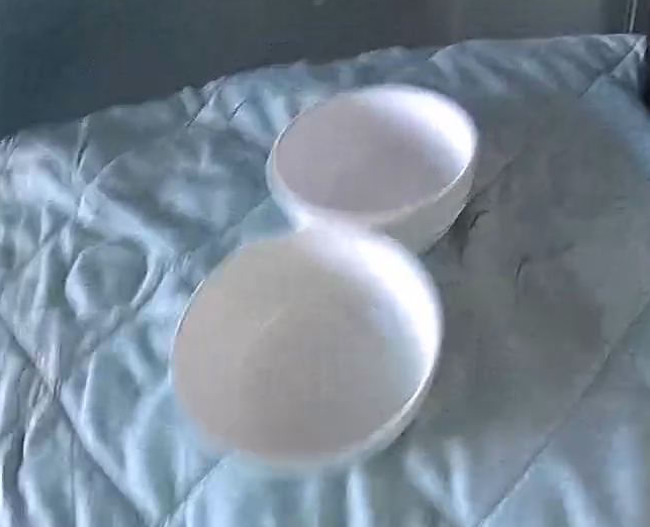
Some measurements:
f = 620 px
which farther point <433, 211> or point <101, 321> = point <101, 321>
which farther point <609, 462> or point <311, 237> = point <311, 237>
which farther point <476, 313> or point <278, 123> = point <278, 123>
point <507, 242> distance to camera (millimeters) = 317
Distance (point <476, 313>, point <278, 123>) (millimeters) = 198
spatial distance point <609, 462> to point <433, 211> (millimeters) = 138
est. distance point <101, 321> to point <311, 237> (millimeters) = 147
